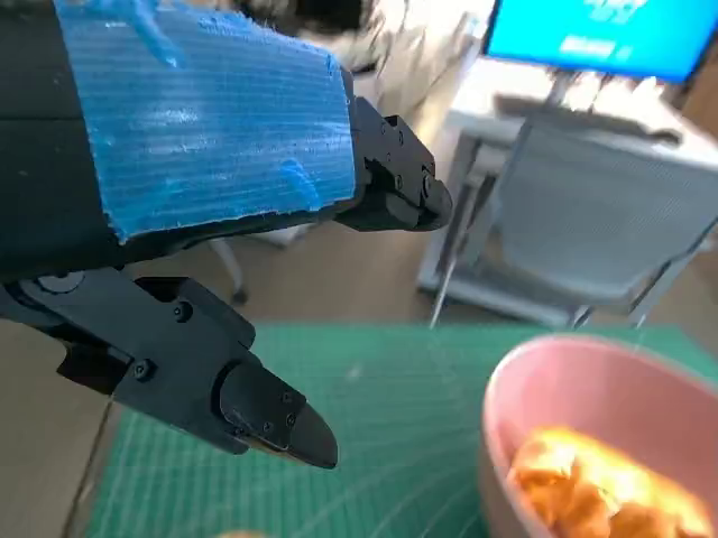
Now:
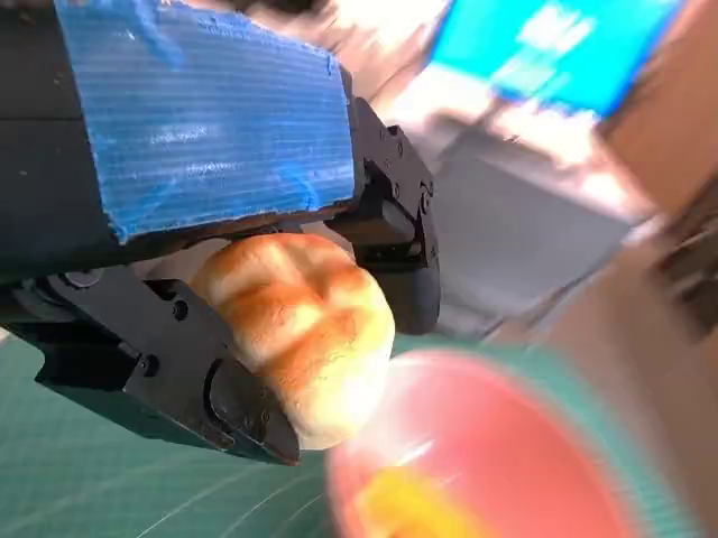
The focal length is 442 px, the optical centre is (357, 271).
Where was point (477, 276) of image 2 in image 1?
[567, 259]
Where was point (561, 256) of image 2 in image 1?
[662, 225]
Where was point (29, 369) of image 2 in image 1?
hidden
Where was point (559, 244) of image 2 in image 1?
[658, 213]
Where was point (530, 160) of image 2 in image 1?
[612, 129]
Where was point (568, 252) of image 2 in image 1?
[670, 221]
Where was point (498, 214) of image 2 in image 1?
[584, 190]
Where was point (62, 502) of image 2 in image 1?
[225, 506]
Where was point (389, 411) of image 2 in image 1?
[524, 400]
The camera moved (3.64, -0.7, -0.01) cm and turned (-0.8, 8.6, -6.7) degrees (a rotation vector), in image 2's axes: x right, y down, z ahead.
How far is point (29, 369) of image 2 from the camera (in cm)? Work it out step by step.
In image 1: hidden, so can't triangulate
Estimated depth ≈ 31.5 cm
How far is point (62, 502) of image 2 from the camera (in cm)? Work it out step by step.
In image 1: (225, 506)
Lens distortion: small
Corrected for the turn = (225, 506) rotated by (0.8, -8.6, 6.7) degrees = (122, 491)
Disparity in x = 122 - 62 = 60 px
Pixels from centre = 122 - 357 = -235 px
Depth = (focal length * move right - pixels from centre * move ahead) / disparity = (442 * 3.64 - (-235) * (-0.01)) / 60 = (1608.88 - 2.35) / 60 = 1606.53 / 60 = 26.8 cm
